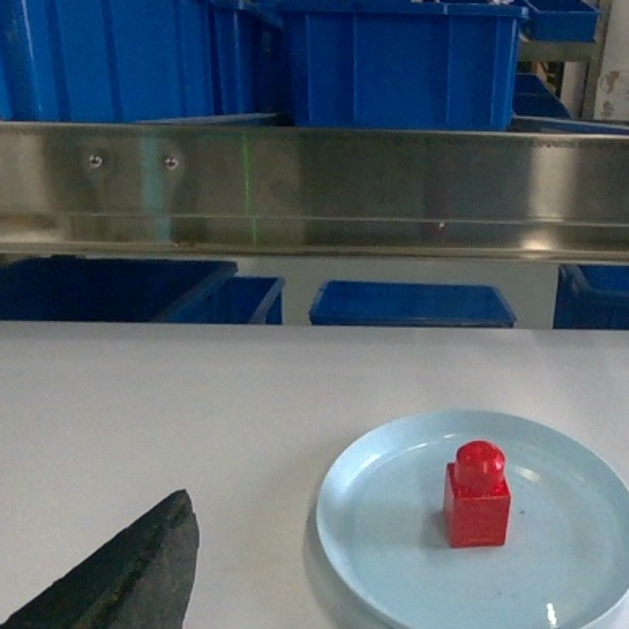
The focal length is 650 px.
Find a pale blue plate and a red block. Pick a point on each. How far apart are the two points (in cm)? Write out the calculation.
Pale blue plate: at (558, 576), depth ≈ 34.5 cm
Red block: at (477, 493), depth ≈ 34.6 cm
Difference across the image ≈ 6.2 cm
Depth difference = 34.6 - 34.5 = 0.1 cm
Distance = sqrt(difference across the image^2 + depth difference^2) = sqrt(6.2^2 + 0.1^2) = 6.2 cm
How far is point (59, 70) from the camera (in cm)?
49.7
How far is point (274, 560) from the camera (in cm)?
35.5
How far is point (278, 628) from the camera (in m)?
0.319
